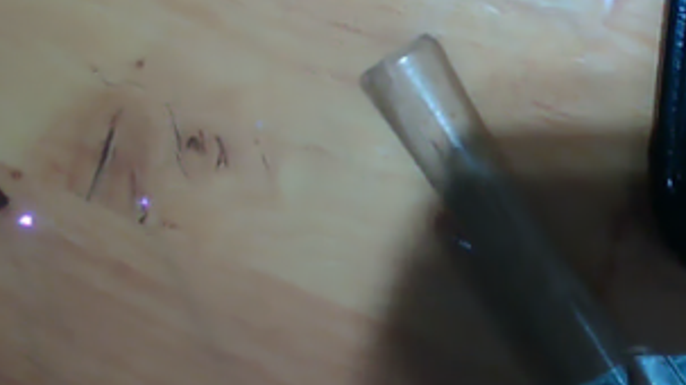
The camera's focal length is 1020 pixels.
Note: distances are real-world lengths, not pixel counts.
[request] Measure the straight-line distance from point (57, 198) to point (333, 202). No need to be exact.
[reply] ~119 mm
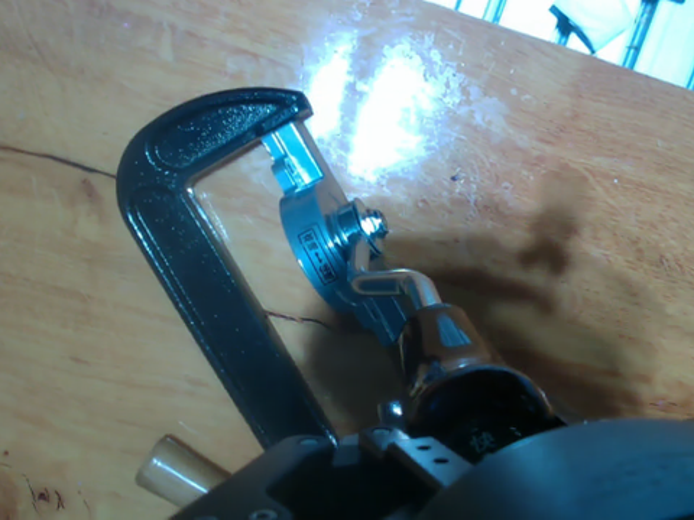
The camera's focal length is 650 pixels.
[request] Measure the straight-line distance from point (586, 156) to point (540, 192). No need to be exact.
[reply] ~37 mm
